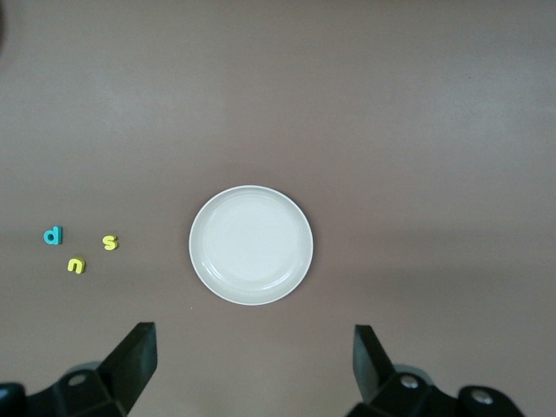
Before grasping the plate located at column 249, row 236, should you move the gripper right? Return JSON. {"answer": false}
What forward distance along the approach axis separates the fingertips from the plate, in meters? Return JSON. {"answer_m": 0.389}
